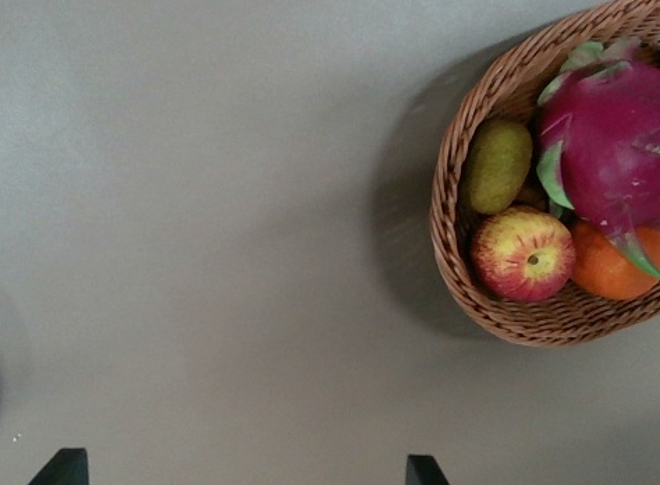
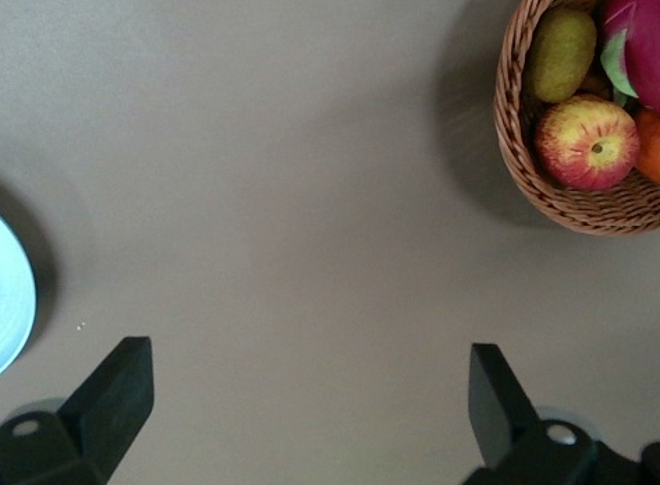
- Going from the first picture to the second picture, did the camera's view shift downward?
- yes
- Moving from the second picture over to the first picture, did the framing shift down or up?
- up
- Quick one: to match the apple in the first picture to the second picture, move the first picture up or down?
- up
